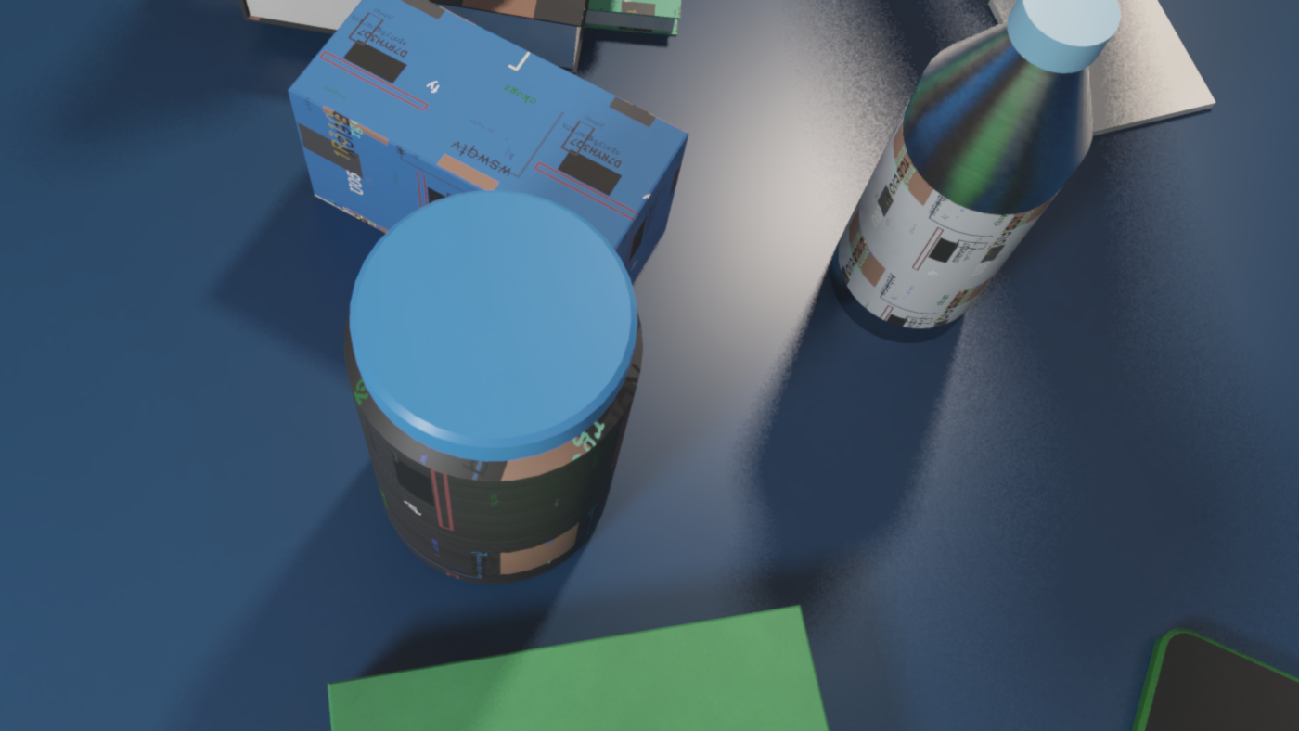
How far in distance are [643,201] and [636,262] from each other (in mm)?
52

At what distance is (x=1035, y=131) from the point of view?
1.321 ft

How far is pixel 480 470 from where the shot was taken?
0.353 m

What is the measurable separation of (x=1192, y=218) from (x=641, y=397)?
0.267m

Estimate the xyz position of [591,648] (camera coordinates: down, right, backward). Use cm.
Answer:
(9.7, -2.0, -43.6)

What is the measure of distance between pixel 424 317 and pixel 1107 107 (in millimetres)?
374

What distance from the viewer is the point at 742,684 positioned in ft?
1.432

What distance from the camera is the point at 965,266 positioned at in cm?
46.7

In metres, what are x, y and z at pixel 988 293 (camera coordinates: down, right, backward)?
(-0.031, 0.145, -0.543)

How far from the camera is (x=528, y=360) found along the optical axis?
34.9cm

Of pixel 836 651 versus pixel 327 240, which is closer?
pixel 836 651

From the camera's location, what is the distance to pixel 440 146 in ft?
1.494

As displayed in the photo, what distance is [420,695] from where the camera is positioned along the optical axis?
1.389 ft

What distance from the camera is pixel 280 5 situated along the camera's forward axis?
1.749 ft

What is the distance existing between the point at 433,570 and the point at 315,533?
4.6 cm

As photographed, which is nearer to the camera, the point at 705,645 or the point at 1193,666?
the point at 705,645
